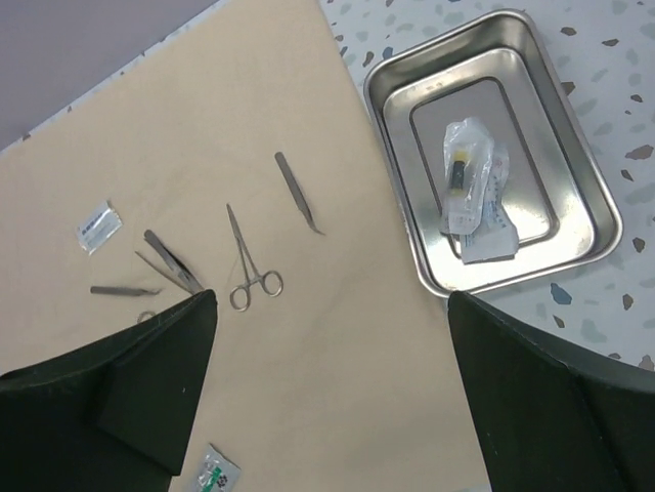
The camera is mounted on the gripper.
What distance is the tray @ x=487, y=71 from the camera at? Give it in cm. 39.7
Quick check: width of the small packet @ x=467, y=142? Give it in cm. 3.9
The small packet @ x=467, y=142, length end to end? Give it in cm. 11.5
